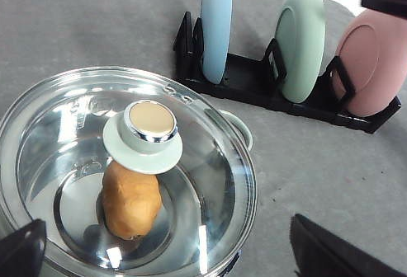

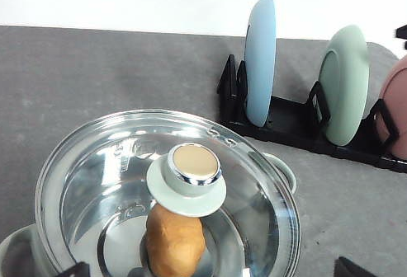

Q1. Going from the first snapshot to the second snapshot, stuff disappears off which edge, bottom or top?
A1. Bottom.

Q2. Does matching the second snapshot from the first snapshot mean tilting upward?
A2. Yes.

